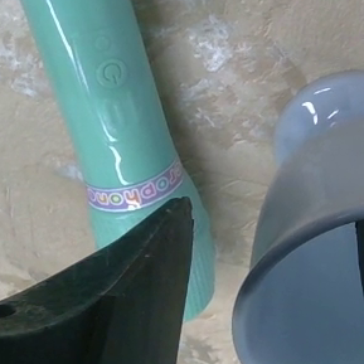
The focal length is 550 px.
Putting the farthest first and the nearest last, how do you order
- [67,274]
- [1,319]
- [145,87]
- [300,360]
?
[145,87] > [300,360] > [67,274] > [1,319]

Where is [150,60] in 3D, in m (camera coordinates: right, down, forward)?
(-0.011, -0.046, 0.210)

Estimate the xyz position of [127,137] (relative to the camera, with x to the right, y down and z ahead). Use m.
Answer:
(-0.017, -0.015, 0.190)

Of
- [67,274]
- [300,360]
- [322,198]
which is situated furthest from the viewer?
[300,360]

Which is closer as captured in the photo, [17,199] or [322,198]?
[322,198]

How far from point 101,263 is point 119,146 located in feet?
0.304

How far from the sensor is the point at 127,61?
0.181 metres

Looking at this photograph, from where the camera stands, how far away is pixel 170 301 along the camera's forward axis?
121mm

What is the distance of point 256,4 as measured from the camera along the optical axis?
19.1 cm

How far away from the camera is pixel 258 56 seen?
0.202 metres

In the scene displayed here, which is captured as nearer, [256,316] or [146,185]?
[256,316]

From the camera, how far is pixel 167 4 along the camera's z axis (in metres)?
0.197

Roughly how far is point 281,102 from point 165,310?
0.388 feet

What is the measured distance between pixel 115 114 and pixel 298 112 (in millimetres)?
69

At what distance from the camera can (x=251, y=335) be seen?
15.1 cm

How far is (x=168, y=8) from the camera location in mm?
197

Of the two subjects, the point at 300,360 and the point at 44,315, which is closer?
the point at 44,315

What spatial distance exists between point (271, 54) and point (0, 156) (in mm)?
124

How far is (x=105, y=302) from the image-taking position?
8.4cm

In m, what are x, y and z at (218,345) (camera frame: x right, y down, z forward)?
(0.020, 0.087, 0.299)

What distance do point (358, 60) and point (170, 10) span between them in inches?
2.82

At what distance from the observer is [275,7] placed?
190 millimetres

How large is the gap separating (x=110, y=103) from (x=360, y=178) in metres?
0.086
